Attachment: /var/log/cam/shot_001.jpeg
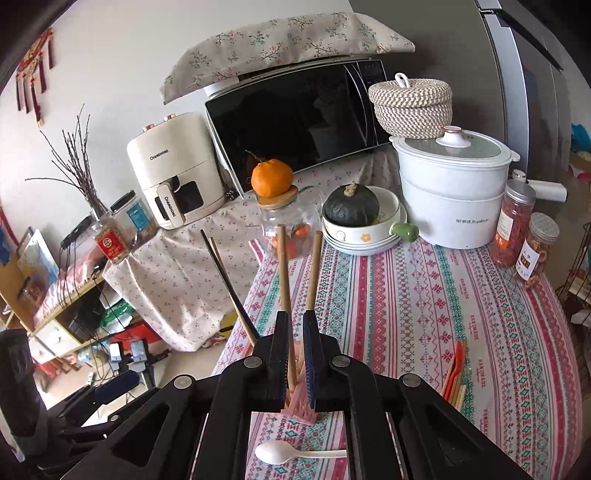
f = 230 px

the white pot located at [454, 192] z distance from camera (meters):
0.271
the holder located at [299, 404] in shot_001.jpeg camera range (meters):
0.180
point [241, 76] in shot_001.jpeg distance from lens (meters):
0.348
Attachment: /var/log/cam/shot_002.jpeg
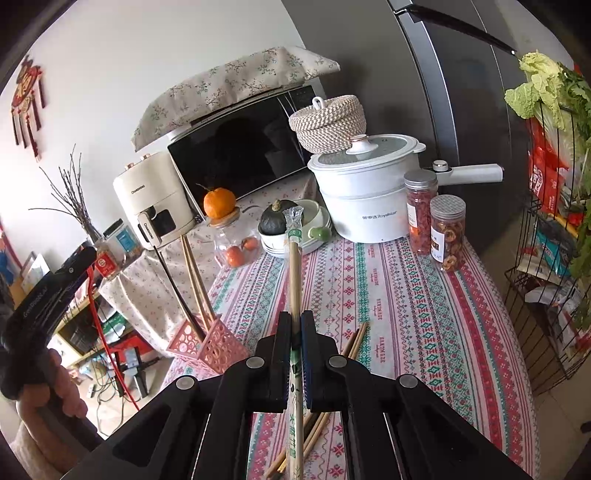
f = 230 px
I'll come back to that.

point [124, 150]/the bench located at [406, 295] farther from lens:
point [124, 150]
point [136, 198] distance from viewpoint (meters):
0.558
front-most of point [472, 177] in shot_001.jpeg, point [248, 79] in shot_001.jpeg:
point [472, 177] in shot_001.jpeg
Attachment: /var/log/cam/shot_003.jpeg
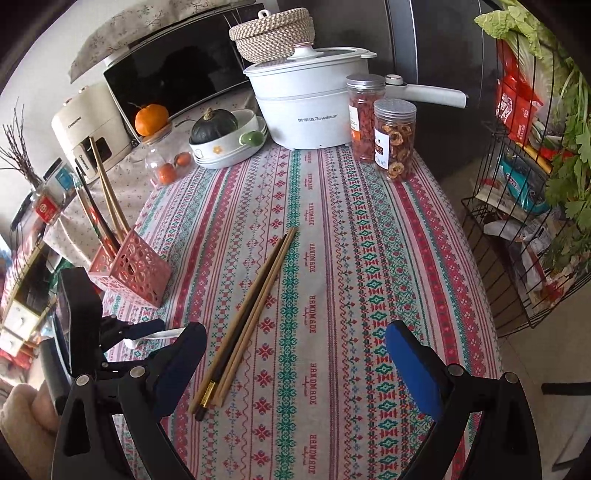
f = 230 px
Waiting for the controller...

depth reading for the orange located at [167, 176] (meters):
0.438
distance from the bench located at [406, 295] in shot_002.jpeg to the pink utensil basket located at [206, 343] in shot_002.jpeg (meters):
0.304
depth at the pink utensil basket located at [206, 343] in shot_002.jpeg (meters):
0.269
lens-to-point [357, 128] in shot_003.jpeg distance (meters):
0.300
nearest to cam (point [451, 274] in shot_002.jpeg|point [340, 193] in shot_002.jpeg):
point [451, 274] in shot_002.jpeg
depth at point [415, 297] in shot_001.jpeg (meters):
0.314
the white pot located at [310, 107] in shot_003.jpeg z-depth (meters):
0.301
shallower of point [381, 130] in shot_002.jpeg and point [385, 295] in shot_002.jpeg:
point [385, 295] in shot_002.jpeg
